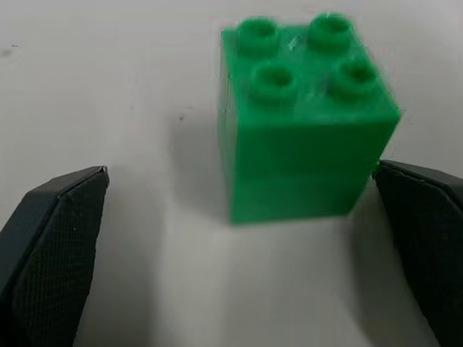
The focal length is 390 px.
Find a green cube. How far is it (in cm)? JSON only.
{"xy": [309, 116], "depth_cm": 7.1}
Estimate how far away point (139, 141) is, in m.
0.11
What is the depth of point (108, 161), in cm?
10.7
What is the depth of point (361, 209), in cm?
9.9
